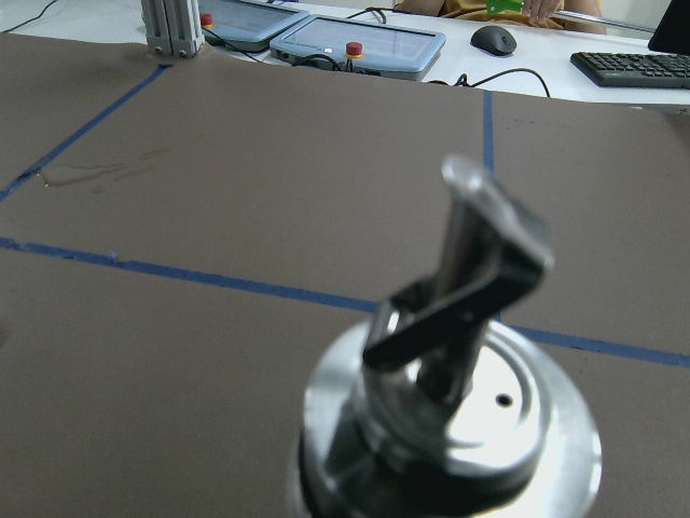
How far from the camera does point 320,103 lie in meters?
0.570

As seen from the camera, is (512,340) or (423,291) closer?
(423,291)

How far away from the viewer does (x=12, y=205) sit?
39.7 cm

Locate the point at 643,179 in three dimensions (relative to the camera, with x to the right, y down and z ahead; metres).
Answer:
(0.284, -0.074, 0.476)

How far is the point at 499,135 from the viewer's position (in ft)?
1.742

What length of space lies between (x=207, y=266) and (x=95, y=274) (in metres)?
0.075

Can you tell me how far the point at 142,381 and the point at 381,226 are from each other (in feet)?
0.688

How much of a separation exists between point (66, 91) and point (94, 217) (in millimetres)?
260

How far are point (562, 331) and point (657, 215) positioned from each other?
0.189 meters

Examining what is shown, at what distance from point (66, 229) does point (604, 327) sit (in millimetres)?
392

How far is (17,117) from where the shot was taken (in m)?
0.510

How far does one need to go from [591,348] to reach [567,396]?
16.2 centimetres

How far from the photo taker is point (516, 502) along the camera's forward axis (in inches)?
5.77

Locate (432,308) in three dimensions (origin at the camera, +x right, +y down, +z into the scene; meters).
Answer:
(0.025, 0.014, 0.141)

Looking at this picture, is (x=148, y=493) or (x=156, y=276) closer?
(x=148, y=493)

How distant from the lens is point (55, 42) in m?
0.678

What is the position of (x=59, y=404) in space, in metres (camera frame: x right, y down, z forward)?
(-0.154, 0.079, 0.268)

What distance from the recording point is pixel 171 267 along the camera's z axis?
35.3cm

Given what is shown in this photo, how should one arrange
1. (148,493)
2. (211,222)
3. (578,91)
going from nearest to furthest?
1. (148,493)
2. (211,222)
3. (578,91)

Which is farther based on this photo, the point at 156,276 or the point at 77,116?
the point at 77,116

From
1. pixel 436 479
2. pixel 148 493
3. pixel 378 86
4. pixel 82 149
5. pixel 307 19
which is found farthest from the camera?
pixel 307 19

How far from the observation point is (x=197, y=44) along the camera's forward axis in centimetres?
63.4

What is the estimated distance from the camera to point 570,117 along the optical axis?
1.886 feet
